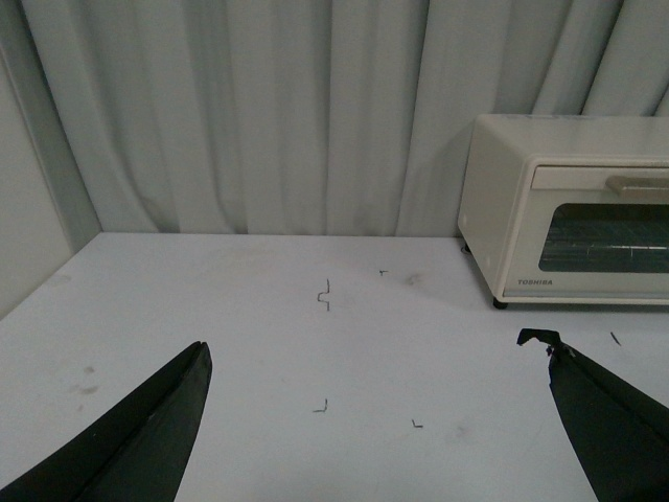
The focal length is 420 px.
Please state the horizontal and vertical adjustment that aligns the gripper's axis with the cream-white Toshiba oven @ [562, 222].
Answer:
right by 0.242 meters; down by 0.124 meters
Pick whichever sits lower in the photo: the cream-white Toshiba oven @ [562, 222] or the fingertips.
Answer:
the fingertips
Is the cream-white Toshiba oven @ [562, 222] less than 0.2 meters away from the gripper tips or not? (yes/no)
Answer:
no
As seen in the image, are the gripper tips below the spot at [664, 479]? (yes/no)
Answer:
no
